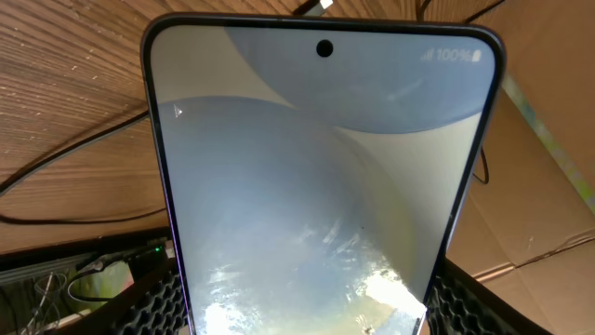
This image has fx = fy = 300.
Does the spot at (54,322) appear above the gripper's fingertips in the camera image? no
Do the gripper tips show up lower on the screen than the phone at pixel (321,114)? yes
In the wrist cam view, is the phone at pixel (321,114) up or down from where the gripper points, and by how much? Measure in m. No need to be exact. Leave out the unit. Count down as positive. -0.05
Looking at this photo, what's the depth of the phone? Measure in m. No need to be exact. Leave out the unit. 0.07
